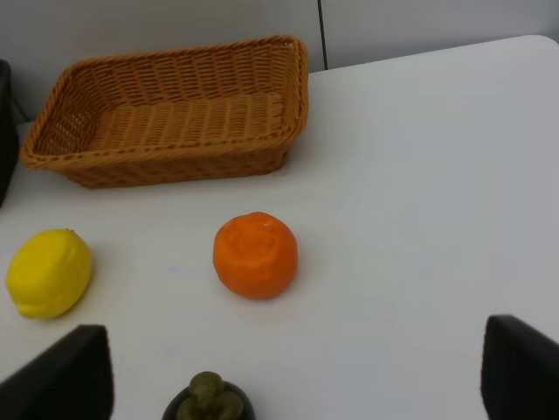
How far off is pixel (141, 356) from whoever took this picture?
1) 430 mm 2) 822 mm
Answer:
1
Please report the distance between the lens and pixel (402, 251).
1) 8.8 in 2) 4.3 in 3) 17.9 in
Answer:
3
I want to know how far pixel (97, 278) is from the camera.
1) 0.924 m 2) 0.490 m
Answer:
2
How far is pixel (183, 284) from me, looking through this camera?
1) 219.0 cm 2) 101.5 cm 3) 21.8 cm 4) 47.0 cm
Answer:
4
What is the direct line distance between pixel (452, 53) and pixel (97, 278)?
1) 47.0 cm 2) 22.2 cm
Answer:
1
